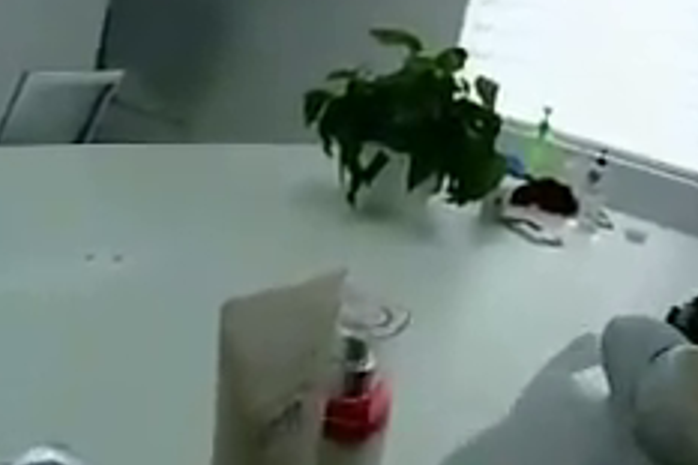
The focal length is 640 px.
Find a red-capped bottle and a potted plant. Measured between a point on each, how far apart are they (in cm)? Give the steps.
Red-capped bottle: pixel (351, 457), depth ~ 24.0 cm
Potted plant: pixel (420, 118), depth ~ 107.6 cm
Difference in the image plane ~ 29.2 cm
Depth difference = 107.6 - 24.0 = 83.6 cm
Straight-line distance = sqrt(difference in the image plane**2 + depth difference**2) = sqrt(29.2**2 + 83.6**2) = 88.6 cm
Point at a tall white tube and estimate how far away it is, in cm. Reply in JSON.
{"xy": [274, 445], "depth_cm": 19.5}
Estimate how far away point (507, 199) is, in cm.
139.8
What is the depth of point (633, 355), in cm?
14.2
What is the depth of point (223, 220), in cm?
87.8
